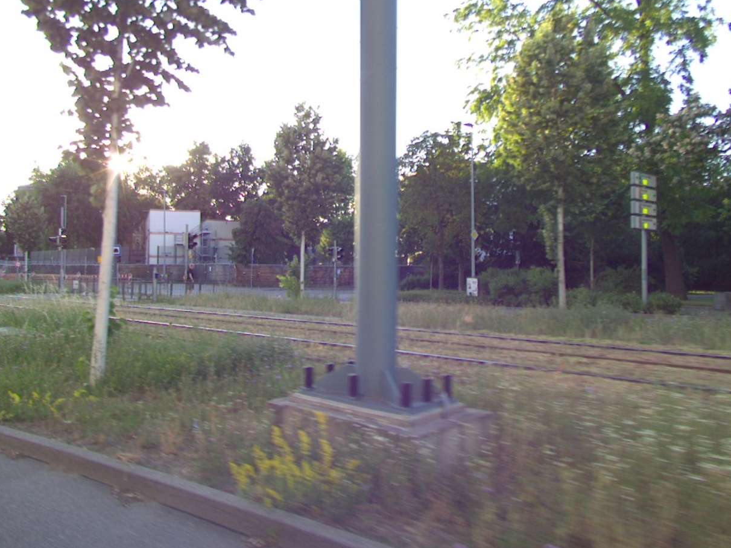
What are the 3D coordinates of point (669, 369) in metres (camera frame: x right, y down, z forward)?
(3.89, 1.18, 8.05)

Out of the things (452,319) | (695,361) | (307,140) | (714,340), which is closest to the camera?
(695,361)

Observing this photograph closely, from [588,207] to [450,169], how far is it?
55.2 feet

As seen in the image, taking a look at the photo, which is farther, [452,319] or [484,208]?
[484,208]

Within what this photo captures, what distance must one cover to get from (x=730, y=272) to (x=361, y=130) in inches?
2210

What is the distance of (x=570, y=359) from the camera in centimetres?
909

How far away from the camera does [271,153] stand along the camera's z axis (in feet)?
72.5

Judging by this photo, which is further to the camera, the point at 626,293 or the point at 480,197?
the point at 480,197

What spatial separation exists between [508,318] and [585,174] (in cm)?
389

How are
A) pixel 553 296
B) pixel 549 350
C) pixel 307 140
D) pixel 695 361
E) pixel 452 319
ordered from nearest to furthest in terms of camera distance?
pixel 695 361 < pixel 549 350 < pixel 452 319 < pixel 307 140 < pixel 553 296

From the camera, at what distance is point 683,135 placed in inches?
915

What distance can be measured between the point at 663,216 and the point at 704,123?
418 cm

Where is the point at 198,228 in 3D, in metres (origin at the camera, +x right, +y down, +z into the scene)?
(-20.83, -5.56, 73.81)

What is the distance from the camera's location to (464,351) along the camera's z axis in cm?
976

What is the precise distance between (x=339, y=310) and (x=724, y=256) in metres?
45.6

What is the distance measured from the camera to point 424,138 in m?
32.6

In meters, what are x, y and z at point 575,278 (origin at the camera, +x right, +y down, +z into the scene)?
(15.11, 0.25, 44.70)

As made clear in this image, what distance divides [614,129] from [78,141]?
12.9m

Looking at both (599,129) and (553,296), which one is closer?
(599,129)

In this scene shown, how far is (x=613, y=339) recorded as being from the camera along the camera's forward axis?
38.1 feet

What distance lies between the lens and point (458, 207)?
3198cm

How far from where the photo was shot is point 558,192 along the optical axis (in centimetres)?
2991

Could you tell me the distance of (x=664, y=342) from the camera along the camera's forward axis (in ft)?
36.6
